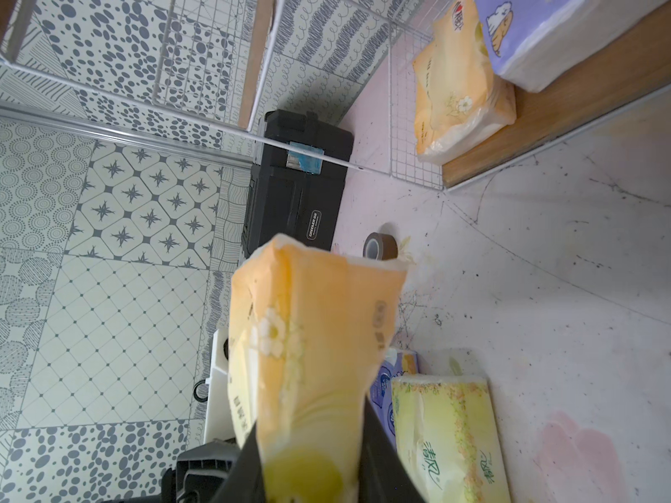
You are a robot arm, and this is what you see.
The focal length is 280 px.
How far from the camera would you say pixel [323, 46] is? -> 53.4 centimeters
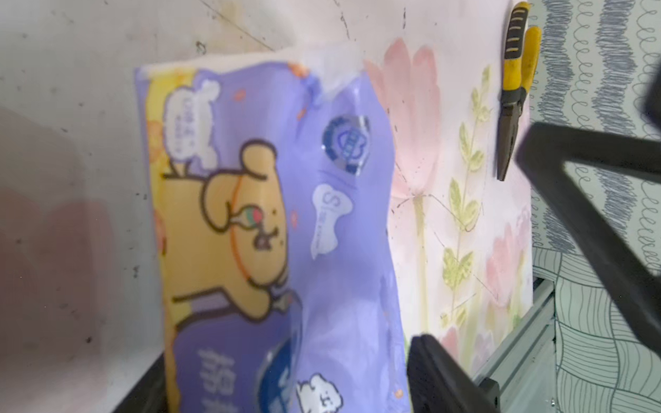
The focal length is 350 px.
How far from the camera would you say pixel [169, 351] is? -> 6.9 centimeters
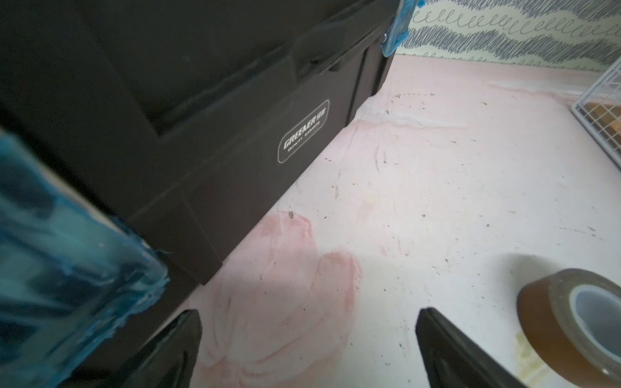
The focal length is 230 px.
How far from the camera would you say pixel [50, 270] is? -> 5.4 centimeters
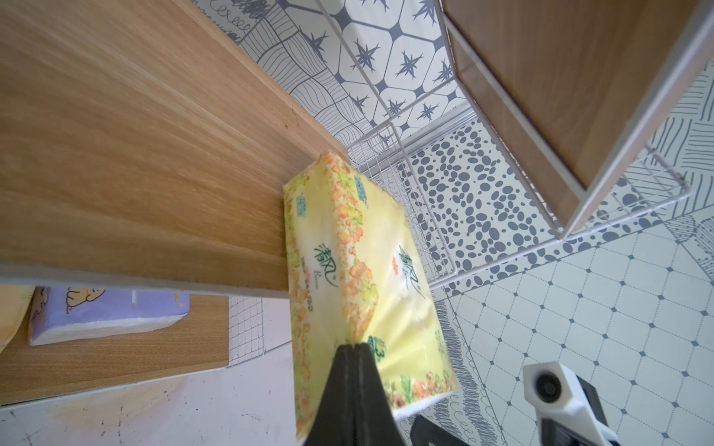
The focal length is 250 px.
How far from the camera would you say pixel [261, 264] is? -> 12.7 centimeters
